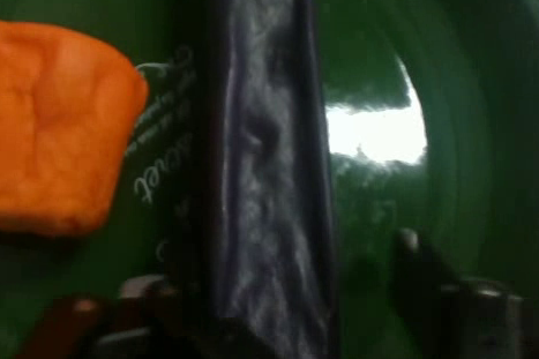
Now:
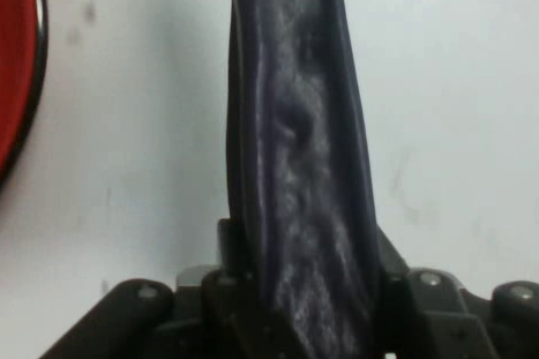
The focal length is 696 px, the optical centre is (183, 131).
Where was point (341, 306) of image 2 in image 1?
moved
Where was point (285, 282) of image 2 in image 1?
moved
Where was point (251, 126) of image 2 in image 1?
moved
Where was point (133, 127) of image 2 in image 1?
out of view
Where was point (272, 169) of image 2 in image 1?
moved
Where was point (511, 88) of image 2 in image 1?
out of view
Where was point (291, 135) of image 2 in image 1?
moved
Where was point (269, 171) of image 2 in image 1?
moved
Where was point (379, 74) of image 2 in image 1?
out of view
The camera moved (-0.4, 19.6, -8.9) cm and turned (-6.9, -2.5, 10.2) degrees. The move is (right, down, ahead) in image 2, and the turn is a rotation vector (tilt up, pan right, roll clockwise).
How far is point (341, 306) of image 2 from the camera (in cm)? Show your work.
Same point in image 1: it moved, so can't triangulate
Estimated depth: about 14.3 cm
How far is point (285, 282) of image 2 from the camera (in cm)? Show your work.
Same point in image 1: it moved, so can't triangulate
Estimated depth: about 14.3 cm
